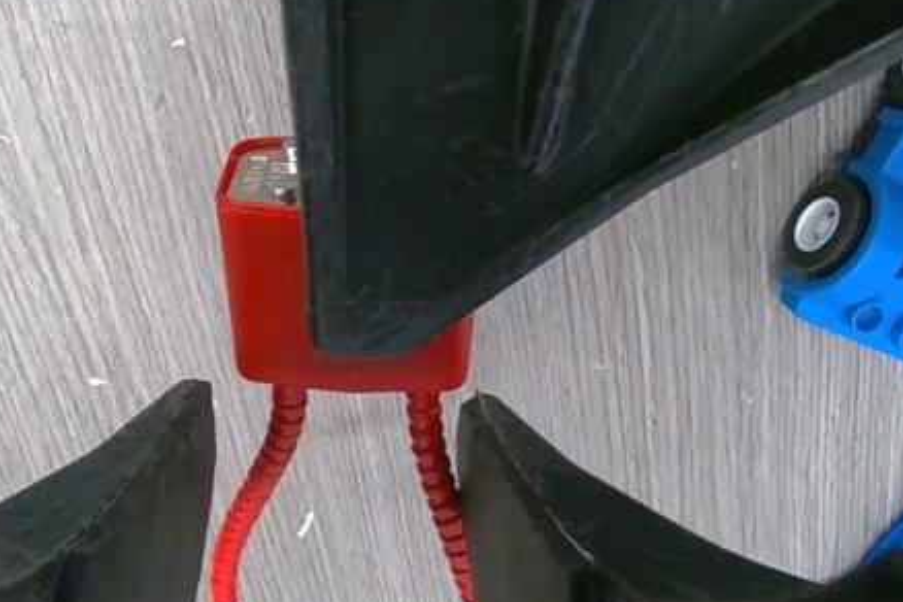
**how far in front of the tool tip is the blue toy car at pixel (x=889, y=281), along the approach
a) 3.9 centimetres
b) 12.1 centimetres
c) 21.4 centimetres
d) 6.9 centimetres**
d) 6.9 centimetres

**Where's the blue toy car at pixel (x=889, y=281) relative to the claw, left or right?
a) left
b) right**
b) right

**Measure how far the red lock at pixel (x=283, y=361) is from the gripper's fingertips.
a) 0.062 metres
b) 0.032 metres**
b) 0.032 metres

